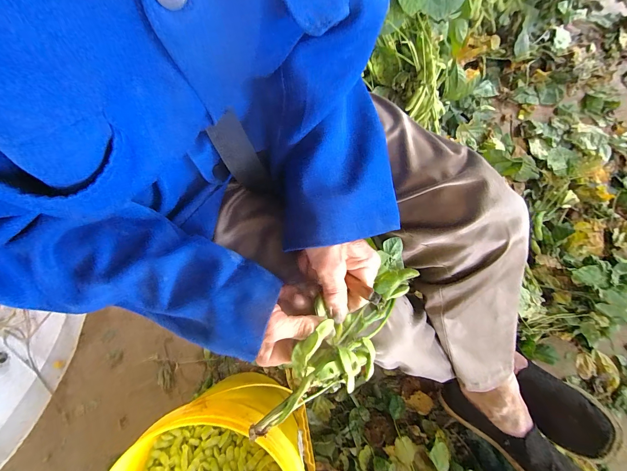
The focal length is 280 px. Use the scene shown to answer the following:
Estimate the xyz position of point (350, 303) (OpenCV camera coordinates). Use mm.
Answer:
(37, 67, 276)

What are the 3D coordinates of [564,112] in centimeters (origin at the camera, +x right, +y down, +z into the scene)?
(64.5, -31.5, 72.5)

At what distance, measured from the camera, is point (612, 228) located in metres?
0.65

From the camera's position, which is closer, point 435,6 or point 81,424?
point 435,6

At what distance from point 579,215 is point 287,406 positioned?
30.37 inches

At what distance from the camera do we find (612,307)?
511mm

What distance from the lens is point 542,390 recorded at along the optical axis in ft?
1.51

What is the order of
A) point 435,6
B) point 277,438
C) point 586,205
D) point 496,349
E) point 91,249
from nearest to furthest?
point 91,249 < point 277,438 < point 496,349 < point 435,6 < point 586,205

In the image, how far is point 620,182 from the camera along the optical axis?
26.71 inches

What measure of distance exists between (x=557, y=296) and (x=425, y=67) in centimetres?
49.6

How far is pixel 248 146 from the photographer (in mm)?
275

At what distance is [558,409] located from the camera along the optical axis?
437 mm

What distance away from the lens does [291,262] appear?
317 millimetres

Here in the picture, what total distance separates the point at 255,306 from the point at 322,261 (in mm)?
67

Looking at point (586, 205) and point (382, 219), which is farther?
point (586, 205)

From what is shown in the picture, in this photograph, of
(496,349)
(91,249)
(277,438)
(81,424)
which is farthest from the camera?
(81,424)

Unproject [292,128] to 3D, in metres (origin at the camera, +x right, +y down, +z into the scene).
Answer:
(-0.020, -0.101, 0.266)

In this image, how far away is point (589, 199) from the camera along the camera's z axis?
655 mm

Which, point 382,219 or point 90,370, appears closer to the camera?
point 382,219

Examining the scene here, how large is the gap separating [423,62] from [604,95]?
0.60 m

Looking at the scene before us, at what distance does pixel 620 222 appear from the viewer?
649 mm

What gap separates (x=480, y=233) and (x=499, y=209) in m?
0.03

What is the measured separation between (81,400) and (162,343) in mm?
194
